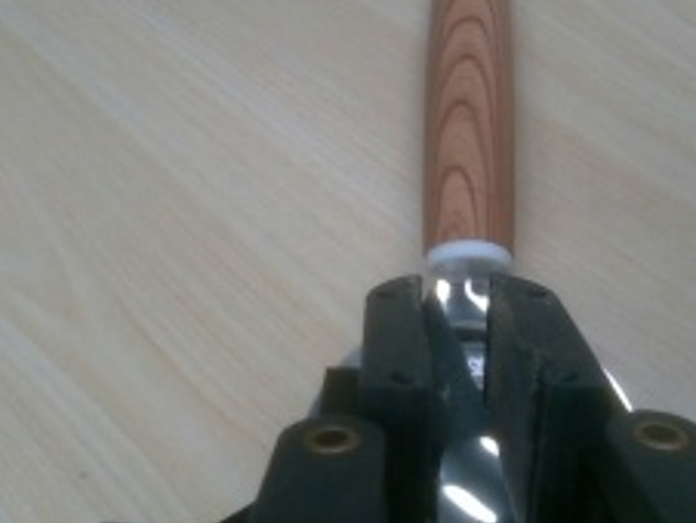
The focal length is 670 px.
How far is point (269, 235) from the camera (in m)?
0.192
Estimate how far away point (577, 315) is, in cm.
16.8
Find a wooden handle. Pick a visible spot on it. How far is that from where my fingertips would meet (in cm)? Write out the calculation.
Where the fingertips would meet: at (445, 337), depth: about 11.2 cm
Wooden handle: at (469, 69), depth: about 17.9 cm
Forward = object depth - fingertip depth = 17.9 - 11.2 = 6.7 cm
Right of the fingertips: about 1.2 cm
Down from the fingertips: about -6.7 cm
Total distance = sqrt(forward^2 + right^2 + down^2) = sqrt(6.7^2 + 1.2^2 + (-6.7)^2) = 9.6 cm
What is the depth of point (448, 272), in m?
0.151
